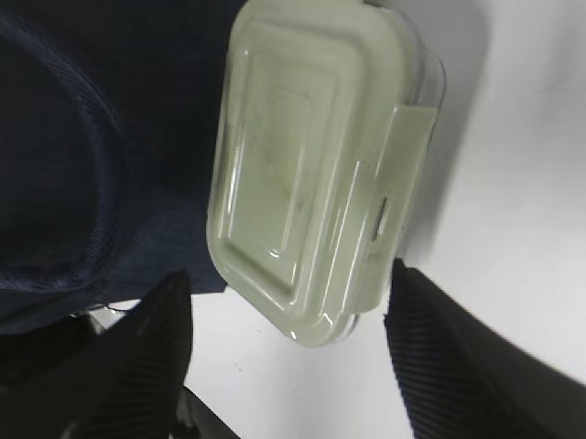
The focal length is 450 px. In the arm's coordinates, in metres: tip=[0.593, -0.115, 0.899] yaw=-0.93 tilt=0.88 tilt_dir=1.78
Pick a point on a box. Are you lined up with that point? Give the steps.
Box: at (303, 156)
Spot straight below the gripper: (475, 243)
Gap right in the picture ≈ -0.044 m
Gap up in the picture ≈ 0.038 m
Picture right, in the arm's axes = (cos(yaw), sin(yaw)) = (cos(-0.93), sin(-0.93)) = (0.598, -0.802)
Picture up, in the arm's axes = (-sin(yaw), cos(yaw)) = (0.802, 0.598)
Move = gap right × picture right + gap up × picture up = -0.044 × (0.598, -0.802) + 0.038 × (0.802, 0.598) = (0.004, 0.058) m
New position = tip + move = (0.593, -0.115) + (0.004, 0.058) = (0.597, -0.057) m
Length of the move = √(0.004² + 0.058²) = 0.058 m
Lined up (within 0.02 m)? 0.058 ≥ 0.02, so no
